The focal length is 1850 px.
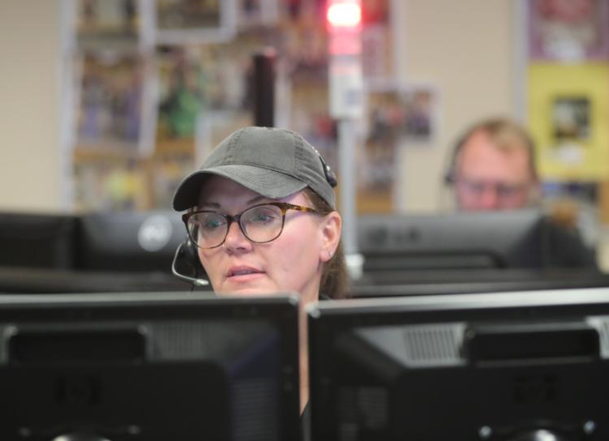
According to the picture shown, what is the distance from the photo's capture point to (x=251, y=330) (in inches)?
69.8

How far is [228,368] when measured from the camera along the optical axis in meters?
1.75

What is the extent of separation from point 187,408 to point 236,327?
0.09 metres

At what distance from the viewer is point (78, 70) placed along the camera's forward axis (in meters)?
7.36

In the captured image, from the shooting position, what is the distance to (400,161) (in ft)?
23.6

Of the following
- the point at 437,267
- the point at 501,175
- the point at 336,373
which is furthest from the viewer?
the point at 501,175

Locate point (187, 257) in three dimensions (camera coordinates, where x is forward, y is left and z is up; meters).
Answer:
(3.08, 0.19, -0.06)

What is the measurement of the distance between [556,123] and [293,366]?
5.47 m

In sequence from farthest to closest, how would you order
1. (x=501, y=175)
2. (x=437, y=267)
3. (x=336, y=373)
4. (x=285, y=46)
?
(x=285, y=46), (x=501, y=175), (x=437, y=267), (x=336, y=373)

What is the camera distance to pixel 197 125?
7.31 m

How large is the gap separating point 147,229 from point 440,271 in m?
0.69

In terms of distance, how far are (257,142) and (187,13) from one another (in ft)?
15.4

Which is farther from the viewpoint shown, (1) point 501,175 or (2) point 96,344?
(1) point 501,175

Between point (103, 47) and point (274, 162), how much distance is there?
4.83 meters

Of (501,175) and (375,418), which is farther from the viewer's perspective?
(501,175)

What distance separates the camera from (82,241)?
4.28 metres

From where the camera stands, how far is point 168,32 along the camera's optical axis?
7.30 m

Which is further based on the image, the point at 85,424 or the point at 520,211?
the point at 520,211

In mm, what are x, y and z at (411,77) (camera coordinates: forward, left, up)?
(7130, -413, 552)

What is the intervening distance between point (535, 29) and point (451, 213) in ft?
10.3

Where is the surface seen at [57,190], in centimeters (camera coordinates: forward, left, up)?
(741, 99, 12)

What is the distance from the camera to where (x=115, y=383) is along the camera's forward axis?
5.75ft

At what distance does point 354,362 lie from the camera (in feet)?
5.78
